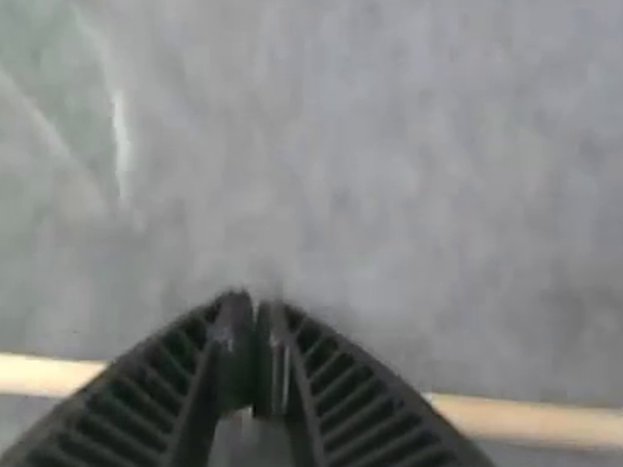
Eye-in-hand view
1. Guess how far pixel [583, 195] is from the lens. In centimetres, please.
About 15.2 centimetres.
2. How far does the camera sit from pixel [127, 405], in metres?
About 0.106 metres.
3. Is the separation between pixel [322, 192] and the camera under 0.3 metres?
Yes.
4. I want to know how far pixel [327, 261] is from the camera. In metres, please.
About 0.142 metres.
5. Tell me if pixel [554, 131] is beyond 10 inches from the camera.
No.
